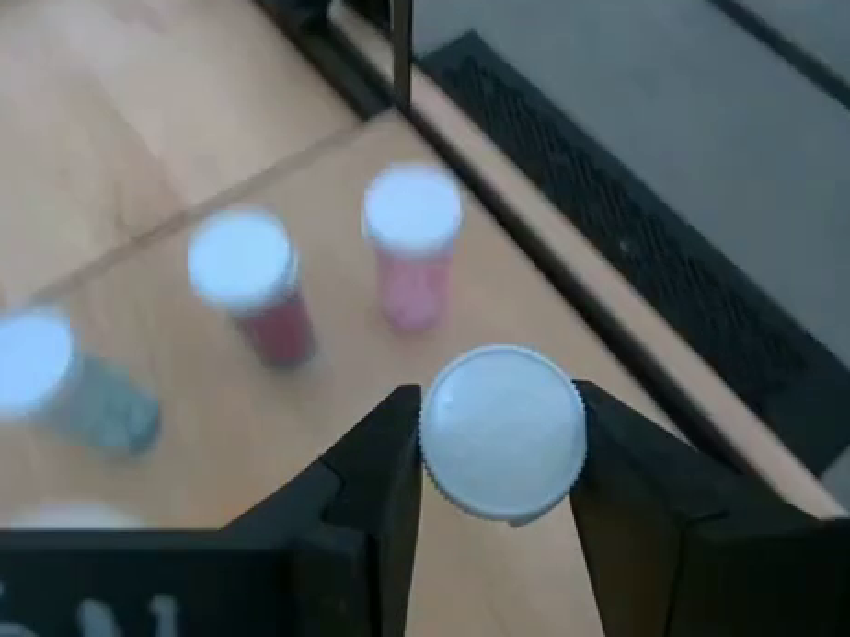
**Because of the teal vial located at x=52, y=387, which side of the frame is the safe lane, left or right?**
right

**With left and right reversed by mistake, which of the white-capped vial located at x=505, y=433 or the teal vial located at x=52, y=387 would be picked as 'the one on the right'?**
the teal vial

